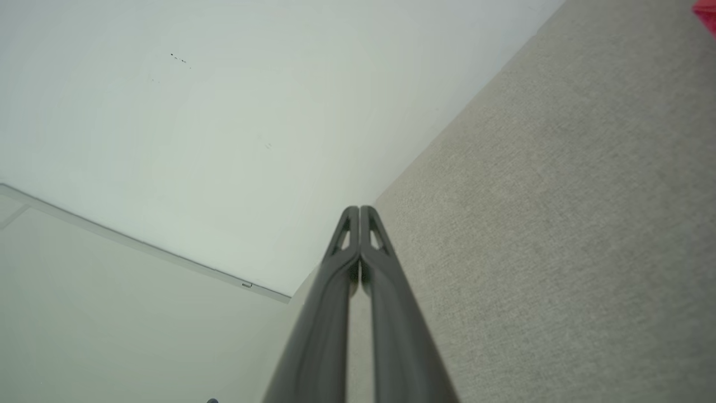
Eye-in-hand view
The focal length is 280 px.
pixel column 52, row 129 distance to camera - 73.7 centimeters
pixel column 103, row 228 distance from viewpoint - 97.5 centimeters
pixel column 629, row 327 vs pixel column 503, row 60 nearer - pixel column 629, row 327
